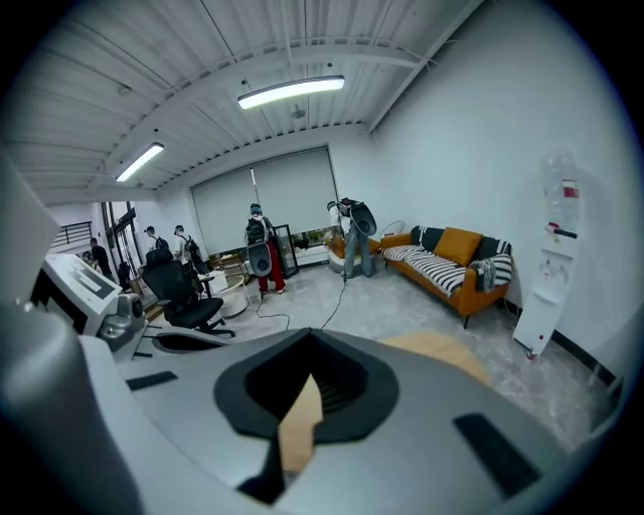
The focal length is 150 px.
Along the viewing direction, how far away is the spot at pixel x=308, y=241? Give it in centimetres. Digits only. 343.8
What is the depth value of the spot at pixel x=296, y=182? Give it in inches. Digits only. 121.3
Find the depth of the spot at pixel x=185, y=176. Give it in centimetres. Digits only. 273.7
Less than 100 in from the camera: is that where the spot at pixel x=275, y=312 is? Yes
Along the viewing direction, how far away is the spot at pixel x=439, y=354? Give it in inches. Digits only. 18.4
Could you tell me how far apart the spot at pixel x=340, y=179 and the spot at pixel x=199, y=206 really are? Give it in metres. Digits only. 3.325
